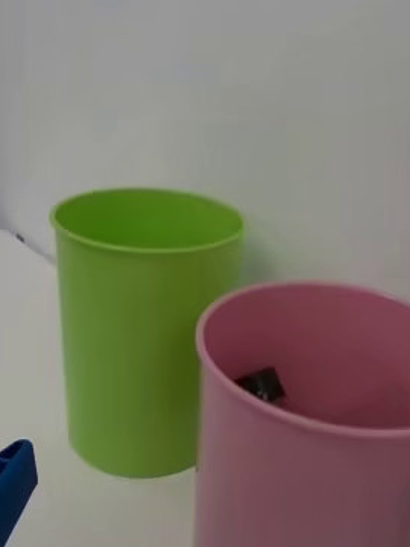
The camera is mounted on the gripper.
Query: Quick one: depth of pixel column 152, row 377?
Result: 49.1 centimetres
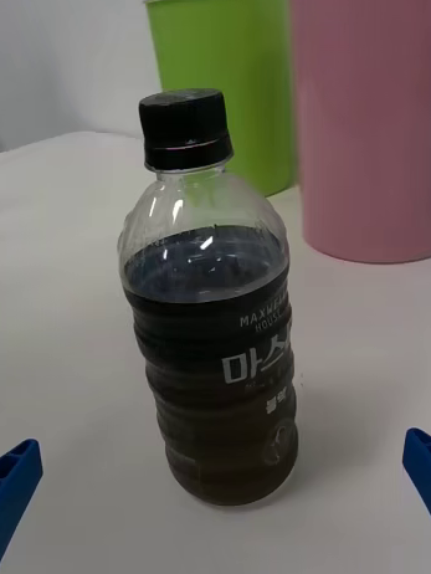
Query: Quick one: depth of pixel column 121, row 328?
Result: 38.1 centimetres
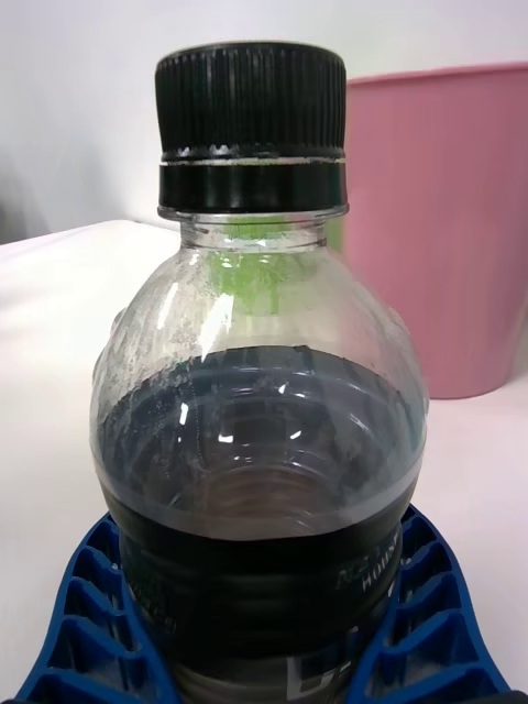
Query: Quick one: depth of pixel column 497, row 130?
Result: 23.8 centimetres
